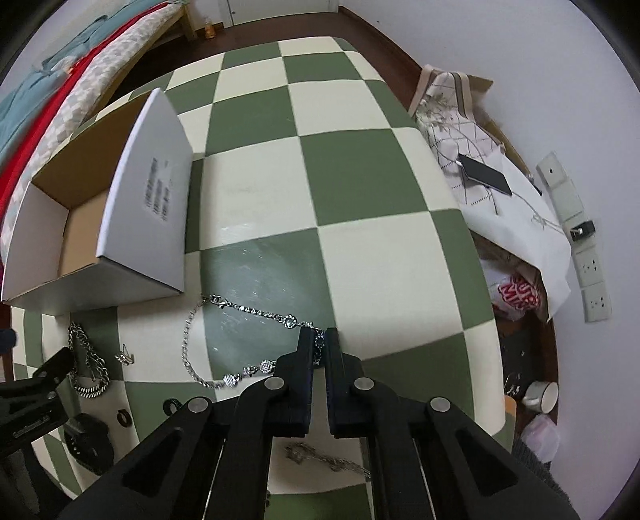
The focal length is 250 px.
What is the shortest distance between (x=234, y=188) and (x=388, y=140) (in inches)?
4.77

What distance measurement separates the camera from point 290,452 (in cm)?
11.2

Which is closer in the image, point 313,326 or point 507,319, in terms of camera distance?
point 313,326

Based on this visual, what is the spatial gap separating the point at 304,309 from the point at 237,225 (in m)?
0.068

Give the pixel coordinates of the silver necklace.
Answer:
(240, 310)

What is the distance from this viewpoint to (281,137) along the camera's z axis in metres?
0.168

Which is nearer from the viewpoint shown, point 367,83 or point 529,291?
point 367,83

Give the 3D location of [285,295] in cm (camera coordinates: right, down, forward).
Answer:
(-1.9, 1.3, 13.7)

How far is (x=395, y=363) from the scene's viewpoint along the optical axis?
126mm

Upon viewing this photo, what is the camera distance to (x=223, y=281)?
13.9cm

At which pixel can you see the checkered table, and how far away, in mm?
(380,256), 142 mm

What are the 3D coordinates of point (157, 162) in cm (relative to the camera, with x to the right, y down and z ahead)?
(-9.2, -6.3, 10.8)

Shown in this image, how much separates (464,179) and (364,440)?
548mm

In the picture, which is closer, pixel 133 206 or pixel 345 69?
pixel 133 206

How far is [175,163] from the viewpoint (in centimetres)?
13.1

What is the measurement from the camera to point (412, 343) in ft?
0.423

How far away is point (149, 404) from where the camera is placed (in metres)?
0.118

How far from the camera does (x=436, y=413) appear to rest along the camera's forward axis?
0.061 meters

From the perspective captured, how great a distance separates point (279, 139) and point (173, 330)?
15.5 centimetres
